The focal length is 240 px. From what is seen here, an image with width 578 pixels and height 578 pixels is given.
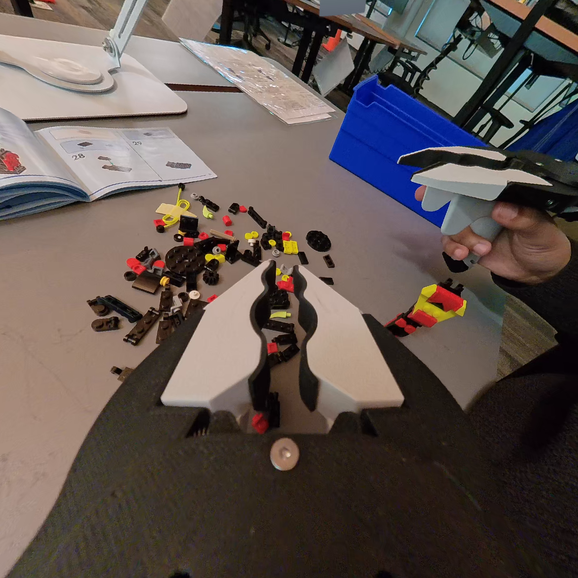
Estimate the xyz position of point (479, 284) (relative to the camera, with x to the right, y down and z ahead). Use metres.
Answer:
(0.294, -0.006, 0.374)

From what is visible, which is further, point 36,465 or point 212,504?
point 36,465

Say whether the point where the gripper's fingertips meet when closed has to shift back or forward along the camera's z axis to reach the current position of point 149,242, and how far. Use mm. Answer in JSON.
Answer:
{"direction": "forward", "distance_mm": 56}

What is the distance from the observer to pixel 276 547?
0.04m

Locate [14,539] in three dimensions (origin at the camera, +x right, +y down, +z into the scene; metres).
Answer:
(-0.118, 0.108, 0.104)

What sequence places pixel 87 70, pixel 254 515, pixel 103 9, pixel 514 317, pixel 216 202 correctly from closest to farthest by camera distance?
pixel 254 515 < pixel 216 202 < pixel 87 70 < pixel 514 317 < pixel 103 9

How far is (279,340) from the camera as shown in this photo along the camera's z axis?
19.7 cm

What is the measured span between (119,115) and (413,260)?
41.4 cm

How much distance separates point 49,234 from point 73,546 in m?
0.22

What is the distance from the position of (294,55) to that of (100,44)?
14.565ft

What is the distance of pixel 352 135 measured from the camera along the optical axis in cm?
38.8

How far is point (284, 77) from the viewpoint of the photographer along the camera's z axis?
594mm

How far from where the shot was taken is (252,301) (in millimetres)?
101

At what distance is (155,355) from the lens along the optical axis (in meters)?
0.08

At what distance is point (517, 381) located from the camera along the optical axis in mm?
252

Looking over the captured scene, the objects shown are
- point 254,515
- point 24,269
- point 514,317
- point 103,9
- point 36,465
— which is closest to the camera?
point 254,515

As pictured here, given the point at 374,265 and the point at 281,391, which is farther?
the point at 374,265

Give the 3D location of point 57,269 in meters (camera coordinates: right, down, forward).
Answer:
(-0.163, -0.014, 0.170)

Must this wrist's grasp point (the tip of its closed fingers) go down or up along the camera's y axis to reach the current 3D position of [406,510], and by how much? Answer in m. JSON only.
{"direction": "down", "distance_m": 0.054}

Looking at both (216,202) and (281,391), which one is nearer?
(281,391)

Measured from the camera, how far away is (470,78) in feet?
15.71

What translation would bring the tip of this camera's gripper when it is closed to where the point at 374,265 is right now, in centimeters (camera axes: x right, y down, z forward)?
(10.9, -1.6, 15.5)

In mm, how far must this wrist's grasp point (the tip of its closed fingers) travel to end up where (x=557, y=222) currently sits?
3806

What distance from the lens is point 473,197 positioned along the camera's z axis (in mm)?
201

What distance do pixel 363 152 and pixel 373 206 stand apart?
94 millimetres

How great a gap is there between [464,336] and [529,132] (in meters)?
1.78

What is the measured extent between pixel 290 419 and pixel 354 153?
41.1cm
